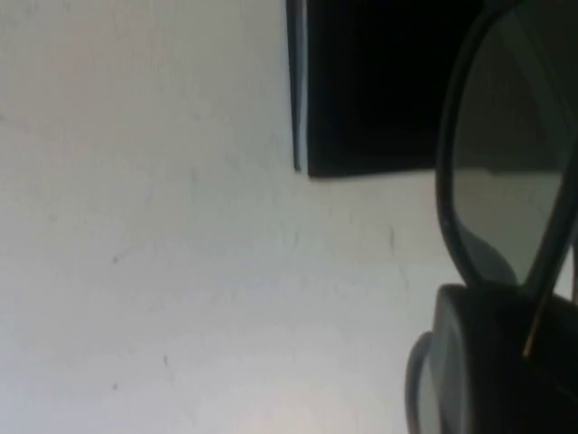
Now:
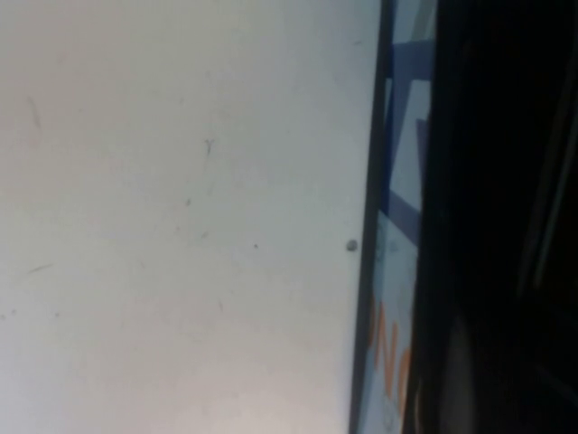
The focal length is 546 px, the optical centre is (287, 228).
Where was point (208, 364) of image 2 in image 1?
[182, 59]
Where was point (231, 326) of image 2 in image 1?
[196, 26]
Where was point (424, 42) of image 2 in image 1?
out of view
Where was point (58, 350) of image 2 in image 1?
[72, 50]
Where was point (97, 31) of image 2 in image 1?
out of view
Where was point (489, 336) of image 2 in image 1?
on the gripper
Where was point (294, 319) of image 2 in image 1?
[242, 18]
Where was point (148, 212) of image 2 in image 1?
out of view
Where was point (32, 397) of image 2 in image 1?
[55, 90]
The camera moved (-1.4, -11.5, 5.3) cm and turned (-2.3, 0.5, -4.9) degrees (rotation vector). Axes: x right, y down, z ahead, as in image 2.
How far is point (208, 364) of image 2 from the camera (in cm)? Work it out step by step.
In image 1: (182, 59)
Lens distortion: small
Corrected for the turn = (182, 59) rotated by (2.3, -0.5, 4.9) degrees = (192, 26)
Disparity in y = 26 − 364 = -338 px
Pixels from centre = 26 − 228 = -202 px
Depth = (focal length × move down − pixels from centre × move ahead) ÷ disparity = (546 × (-11.5) − (-202) × 5.3) ÷ (-338) = (-6279 − (-1070.6)) ÷ (-338) = -5208.4 ÷ (-338) = 15.4 cm
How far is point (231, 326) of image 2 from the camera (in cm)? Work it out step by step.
In image 1: (196, 26)
Lens distortion: small
Corrected for the turn = (196, 26) rotated by (2.3, -0.5, 4.9) degrees = (208, -7)
Disparity in y = -7 − 326 = -333 px
Pixels from centre = -7 − 228 = -235 px
Depth = (focal length × move down − pixels from centre × move ahead) ÷ disparity = (546 × (-11.5) − (-235) × 5.3) ÷ (-333) = (-6279 − (-1245.5)) ÷ (-333) = -5033.5 ÷ (-333) = 15.1 cm
